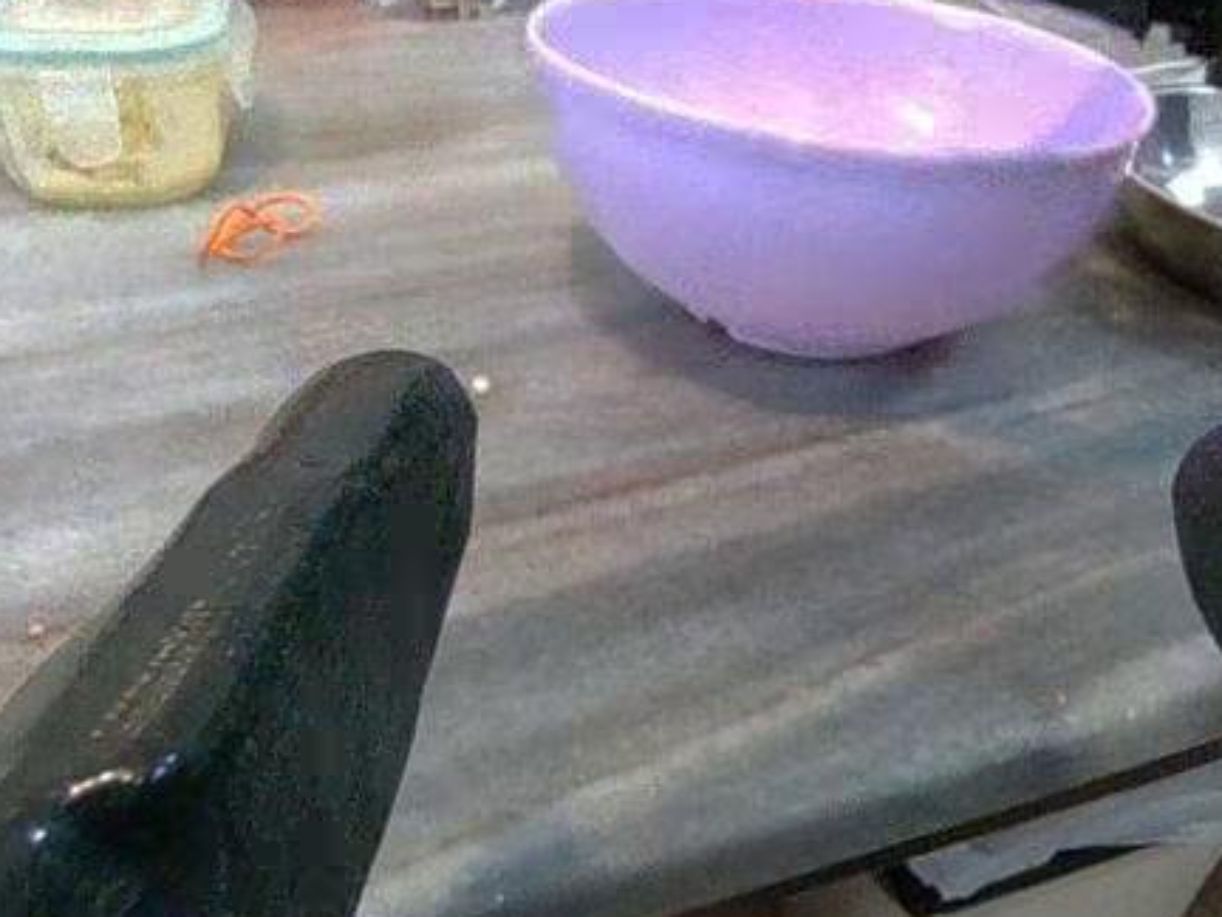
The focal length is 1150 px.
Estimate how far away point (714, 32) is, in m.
0.321
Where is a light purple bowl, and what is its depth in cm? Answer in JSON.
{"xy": [821, 157], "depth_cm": 21.3}
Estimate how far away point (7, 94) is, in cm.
27.9
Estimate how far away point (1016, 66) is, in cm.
30.5
